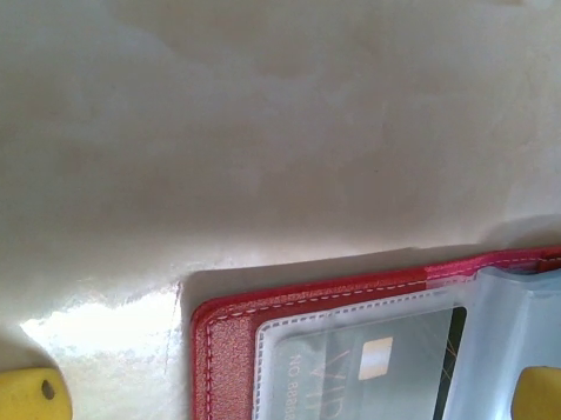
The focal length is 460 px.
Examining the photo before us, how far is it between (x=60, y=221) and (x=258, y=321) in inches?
1.77

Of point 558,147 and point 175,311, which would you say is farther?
point 558,147

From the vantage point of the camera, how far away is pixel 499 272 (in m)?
0.122

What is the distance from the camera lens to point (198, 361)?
99mm

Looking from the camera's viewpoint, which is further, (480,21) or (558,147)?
(558,147)

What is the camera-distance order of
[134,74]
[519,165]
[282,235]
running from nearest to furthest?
1. [134,74]
2. [282,235]
3. [519,165]

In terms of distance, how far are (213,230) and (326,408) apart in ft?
0.184

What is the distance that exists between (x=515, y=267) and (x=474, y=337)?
2.3cm

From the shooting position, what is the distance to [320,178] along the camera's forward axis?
99 mm

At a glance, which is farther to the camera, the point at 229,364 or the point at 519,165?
the point at 519,165

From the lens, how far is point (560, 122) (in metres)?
0.123

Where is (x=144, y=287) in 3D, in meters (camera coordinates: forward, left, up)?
(0.091, 0.027, -0.015)

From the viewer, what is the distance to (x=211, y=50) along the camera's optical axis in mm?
82

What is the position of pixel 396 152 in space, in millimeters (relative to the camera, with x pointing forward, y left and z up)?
(105, -26, 13)

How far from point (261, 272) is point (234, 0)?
2.13 inches

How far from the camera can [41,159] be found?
0.077 m

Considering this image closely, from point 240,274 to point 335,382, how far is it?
39 mm

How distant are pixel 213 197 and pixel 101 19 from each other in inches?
1.42

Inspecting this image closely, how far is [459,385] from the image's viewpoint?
130 millimetres

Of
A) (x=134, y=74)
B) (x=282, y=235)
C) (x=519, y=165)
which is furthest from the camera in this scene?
(x=519, y=165)

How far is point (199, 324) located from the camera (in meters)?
0.096

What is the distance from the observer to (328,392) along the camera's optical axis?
0.370ft

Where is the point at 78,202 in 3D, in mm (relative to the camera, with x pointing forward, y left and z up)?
(81, 36, 1)
